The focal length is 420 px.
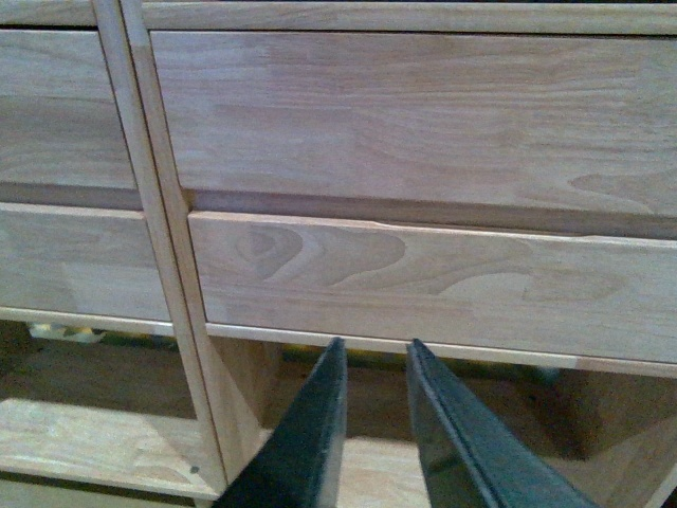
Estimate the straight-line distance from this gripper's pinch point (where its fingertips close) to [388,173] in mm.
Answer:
275

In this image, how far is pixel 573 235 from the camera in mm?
379

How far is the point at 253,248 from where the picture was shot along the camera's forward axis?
1.364 feet

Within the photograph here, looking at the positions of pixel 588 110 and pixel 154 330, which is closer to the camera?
pixel 588 110

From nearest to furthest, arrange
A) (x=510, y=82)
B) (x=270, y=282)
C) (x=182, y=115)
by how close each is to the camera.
(x=510, y=82), (x=182, y=115), (x=270, y=282)

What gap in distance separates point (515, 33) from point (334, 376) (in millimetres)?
304

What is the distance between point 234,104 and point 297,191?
8.9 centimetres

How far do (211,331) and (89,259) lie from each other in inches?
5.97

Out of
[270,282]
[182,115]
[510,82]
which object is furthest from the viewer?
[270,282]

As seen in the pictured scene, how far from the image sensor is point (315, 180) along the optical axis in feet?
1.209

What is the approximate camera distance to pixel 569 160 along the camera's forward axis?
33.1cm

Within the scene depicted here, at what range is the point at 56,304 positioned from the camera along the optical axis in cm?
49.6

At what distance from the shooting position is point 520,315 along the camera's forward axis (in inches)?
16.49

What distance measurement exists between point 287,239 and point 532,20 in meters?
0.261

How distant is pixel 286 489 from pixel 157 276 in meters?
0.436

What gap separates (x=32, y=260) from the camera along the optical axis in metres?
0.463

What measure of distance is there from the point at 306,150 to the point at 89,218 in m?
0.240

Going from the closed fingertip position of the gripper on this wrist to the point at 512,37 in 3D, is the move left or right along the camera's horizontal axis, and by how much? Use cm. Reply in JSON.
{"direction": "right", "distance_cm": 11.3}

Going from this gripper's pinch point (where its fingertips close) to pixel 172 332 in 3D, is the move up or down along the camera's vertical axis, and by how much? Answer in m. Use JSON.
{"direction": "down", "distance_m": 0.064}

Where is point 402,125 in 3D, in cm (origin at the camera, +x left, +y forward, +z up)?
(-5.1, 33.2, 10.6)

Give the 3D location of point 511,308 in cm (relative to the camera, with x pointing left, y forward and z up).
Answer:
(-17.1, 41.6, -4.9)

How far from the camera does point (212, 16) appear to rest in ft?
1.018

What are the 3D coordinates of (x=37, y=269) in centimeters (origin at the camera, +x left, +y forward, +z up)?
(33.8, 46.9, -1.1)

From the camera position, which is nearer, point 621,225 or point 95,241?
point 621,225

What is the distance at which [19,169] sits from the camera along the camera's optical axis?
40.6 centimetres

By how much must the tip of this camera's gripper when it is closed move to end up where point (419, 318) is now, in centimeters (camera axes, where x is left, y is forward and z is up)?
(-7.6, 33.6, -3.8)
